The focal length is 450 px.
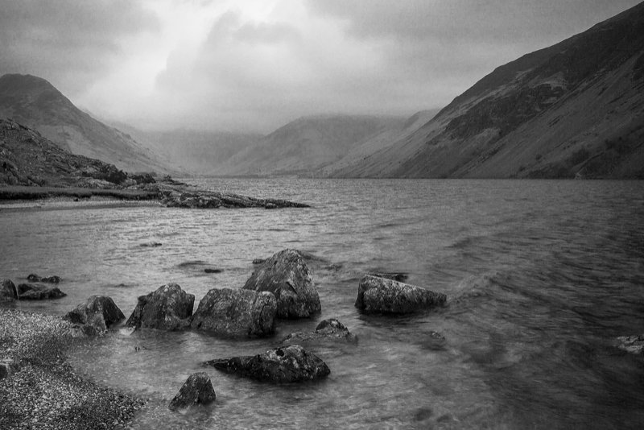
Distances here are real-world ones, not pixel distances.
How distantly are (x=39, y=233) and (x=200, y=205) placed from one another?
3749cm

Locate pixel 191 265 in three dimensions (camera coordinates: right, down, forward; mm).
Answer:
(-7453, 2866, 25594)

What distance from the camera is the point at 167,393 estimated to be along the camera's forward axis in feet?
32.7

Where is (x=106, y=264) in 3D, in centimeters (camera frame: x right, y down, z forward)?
(-1231, 283, 2567)

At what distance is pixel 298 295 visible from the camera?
1672 centimetres

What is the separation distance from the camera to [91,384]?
10188 mm

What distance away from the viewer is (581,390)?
10391 millimetres

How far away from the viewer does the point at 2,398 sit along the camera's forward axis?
8875 millimetres

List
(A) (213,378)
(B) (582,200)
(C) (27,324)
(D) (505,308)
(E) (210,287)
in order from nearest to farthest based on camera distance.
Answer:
(A) (213,378) < (C) (27,324) < (D) (505,308) < (E) (210,287) < (B) (582,200)

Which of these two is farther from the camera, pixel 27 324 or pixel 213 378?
pixel 27 324

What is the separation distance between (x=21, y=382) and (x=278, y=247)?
23.4 m

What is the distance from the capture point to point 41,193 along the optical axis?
230 ft

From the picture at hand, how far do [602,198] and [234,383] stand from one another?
86663 millimetres

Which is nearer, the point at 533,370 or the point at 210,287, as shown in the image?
the point at 533,370

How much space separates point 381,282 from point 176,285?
7526 mm

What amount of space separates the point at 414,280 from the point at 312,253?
965cm

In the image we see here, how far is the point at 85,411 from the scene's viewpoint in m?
8.70

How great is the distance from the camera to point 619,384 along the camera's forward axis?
1066cm

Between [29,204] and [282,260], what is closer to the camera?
[282,260]

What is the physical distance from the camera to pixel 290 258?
1817 cm

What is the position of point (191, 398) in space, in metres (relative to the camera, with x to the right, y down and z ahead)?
(-2.74, 3.84, 9.42)

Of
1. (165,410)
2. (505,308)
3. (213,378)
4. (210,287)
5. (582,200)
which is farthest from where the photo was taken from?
(582,200)

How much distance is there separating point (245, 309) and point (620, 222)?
134 ft
